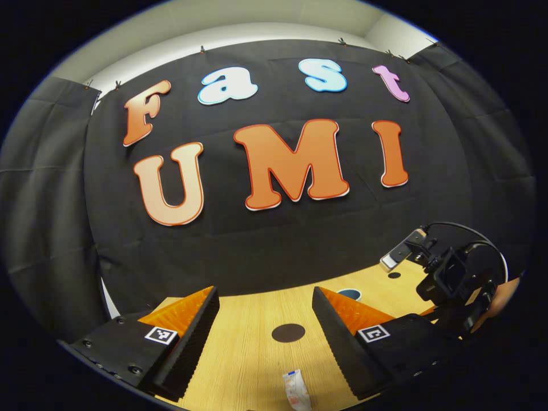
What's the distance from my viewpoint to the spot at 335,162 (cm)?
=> ~60.8cm
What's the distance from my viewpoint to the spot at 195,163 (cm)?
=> ~58.6cm
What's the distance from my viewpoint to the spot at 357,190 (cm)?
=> ~62.3cm
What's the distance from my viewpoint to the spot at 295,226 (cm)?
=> ~64.2cm
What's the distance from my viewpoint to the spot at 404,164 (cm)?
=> ~61.2cm
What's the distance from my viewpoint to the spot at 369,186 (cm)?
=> ~62.2cm
